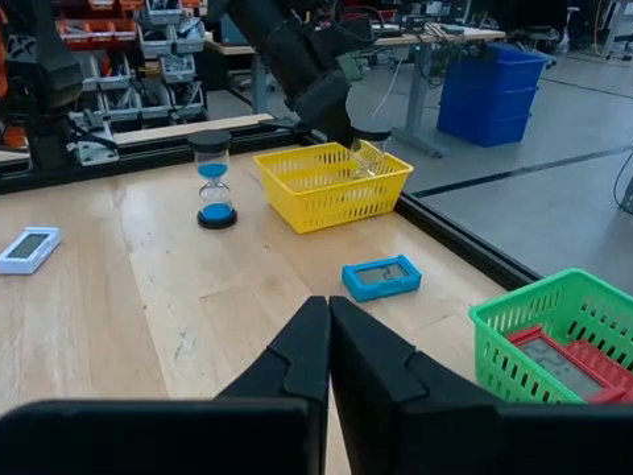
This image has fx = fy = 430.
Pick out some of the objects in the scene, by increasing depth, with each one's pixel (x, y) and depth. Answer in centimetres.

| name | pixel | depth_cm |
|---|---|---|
| red digital timer | [587, 383] | 25.8 |
| blue digital timer | [385, 277] | 38.2 |
| blue sand hourglass | [216, 211] | 47.8 |
| yellow plastic basket | [311, 188] | 54.5 |
| gray storage bin | [150, 49] | 188.7 |
| gray storage bin | [174, 69] | 196.0 |
| gray storage bin | [194, 107] | 206.7 |
| gray storage bin | [157, 90] | 207.4 |
| blue plastic crate | [503, 67] | 252.3 |
| blue plastic crate | [480, 102] | 270.8 |
| blue plastic crate | [459, 123] | 289.6 |

